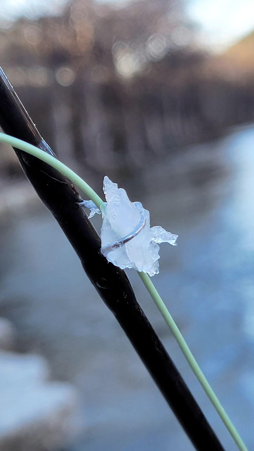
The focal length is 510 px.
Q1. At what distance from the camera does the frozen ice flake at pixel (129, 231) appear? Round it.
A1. Approximately 0.06m

